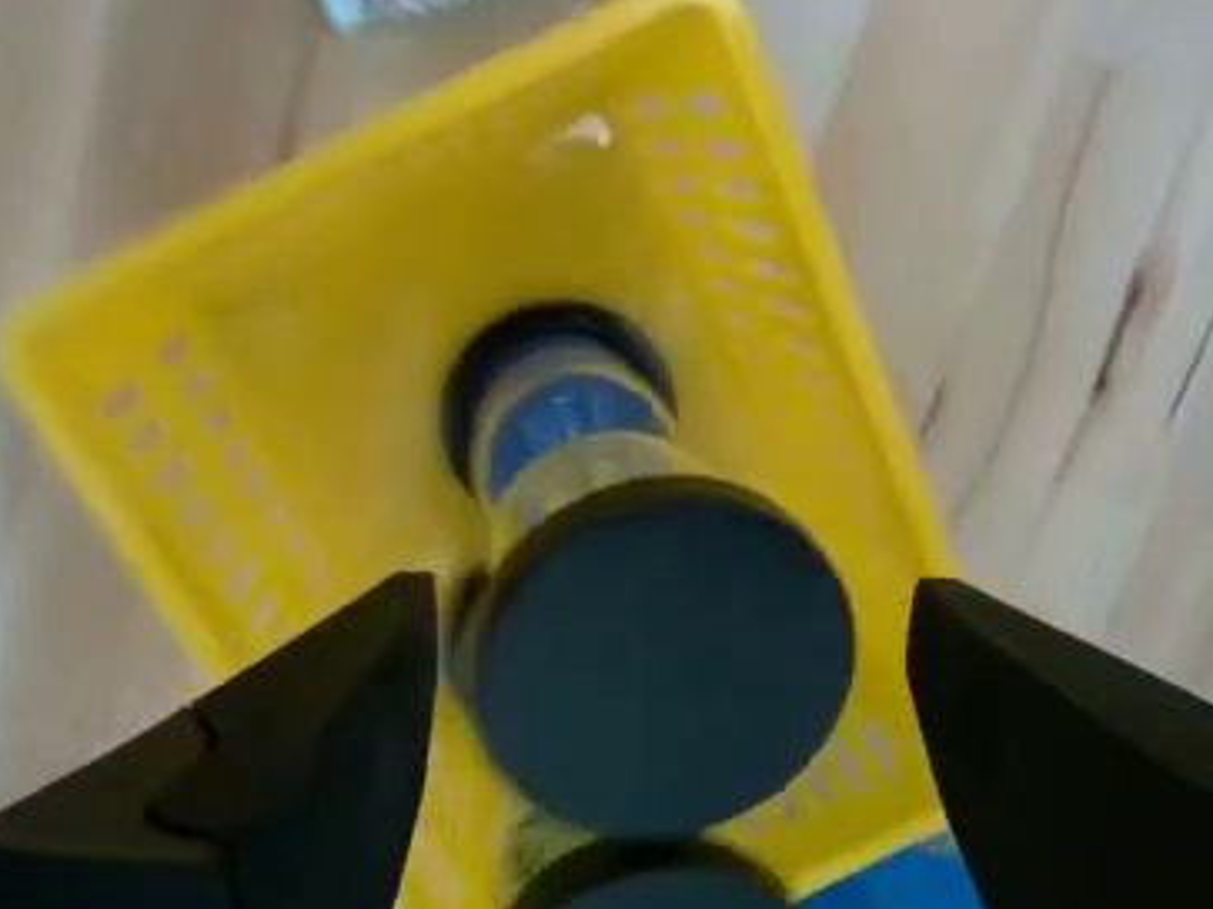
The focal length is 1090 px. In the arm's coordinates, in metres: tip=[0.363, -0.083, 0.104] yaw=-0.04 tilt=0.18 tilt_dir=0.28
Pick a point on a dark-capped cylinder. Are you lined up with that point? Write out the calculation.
Dark-capped cylinder: at (656, 633)
Going straight down, the gripper lands at: (651, 573)
Offset right in the picture ≈ 0.001 m
Offset up in the picture ≈ -0.008 m
Picture right, in the arm's axes = (cos(yaw), sin(yaw)) = (cos(-0.04), sin(-0.04)) = (0.999, -0.040)
Picture up, in the arm's axes = (-sin(yaw), cos(yaw)) = (0.040, 0.999)
Move = offset right × picture right + offset up × picture up = 0.001 × (0.999, -0.040) + (-0.008) × (0.040, 0.999) = (0.001, -0.008) m
Target = tip + move = (0.363, -0.083) + (0.001, -0.008) = (0.364, -0.091) m
Distance to move = √(0.001² + (-0.008)²) = 0.008 m
Lined up (within 0.02 m)? 0.008 < 0.02, so yes
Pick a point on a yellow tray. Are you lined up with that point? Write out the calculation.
Yellow tray: at (172, 432)
Going straight down, the gripper lands at: (651, 573)
Offset right in the picture ≈ -0.064 m
Offset up in the picture ≈ -0.002 m
Picture right, in the arm's axes = (cos(yaw), sin(yaw)) = (cos(-0.04), sin(-0.04)) = (0.999, -0.040)
Picture up, in the arm's axes = (-sin(yaw), cos(yaw)) = (0.040, 0.999)
Move = offset right × picture right + offset up × picture up = -0.064 × (0.999, -0.040) + (-0.002) × (0.040, 0.999) = (-0.064, 0.001) m
Target = tip + move = (0.363, -0.083) + (-0.064, 0.001) = (0.299, -0.082) m
Distance to move = √((-0.064)² + 0.001²) = 0.064 m
Lined up (within 0.02 m)? 0.064 ≥ 0.02, so no
